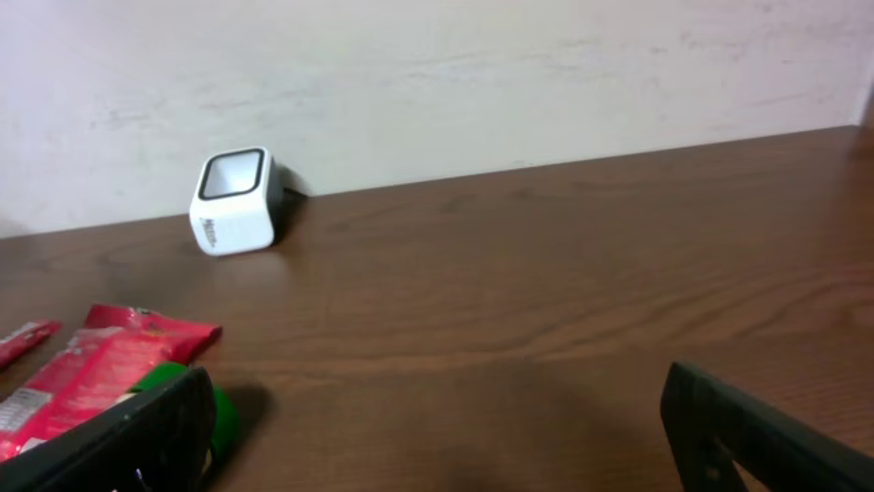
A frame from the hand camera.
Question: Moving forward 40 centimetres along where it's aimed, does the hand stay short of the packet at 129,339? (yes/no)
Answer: no

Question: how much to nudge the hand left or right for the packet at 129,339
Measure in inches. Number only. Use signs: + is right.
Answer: -9.3

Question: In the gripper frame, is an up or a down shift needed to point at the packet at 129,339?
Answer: down

